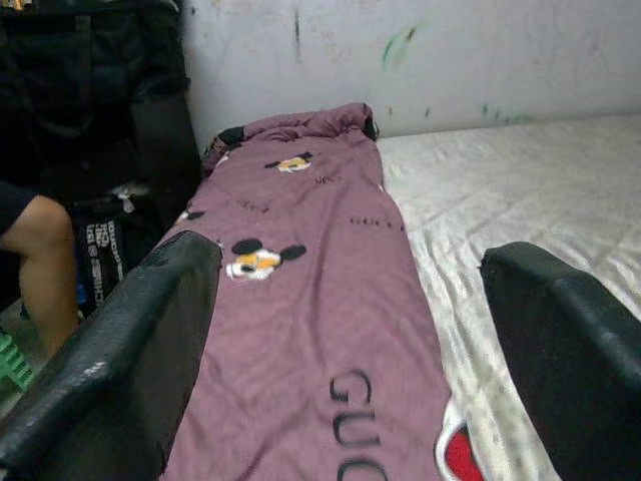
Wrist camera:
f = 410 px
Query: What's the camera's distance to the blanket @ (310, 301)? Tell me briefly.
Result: Roughly 53.3 centimetres.
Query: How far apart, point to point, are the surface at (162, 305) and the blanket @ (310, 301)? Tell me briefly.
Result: Roughly 47.1 centimetres in a straight line.
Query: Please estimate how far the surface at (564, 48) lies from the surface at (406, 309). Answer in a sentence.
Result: I'd say 113.2 centimetres.
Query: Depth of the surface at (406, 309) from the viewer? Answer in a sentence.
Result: That's 49.4 centimetres.
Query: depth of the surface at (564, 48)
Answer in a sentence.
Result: Its depth is about 119.6 centimetres.
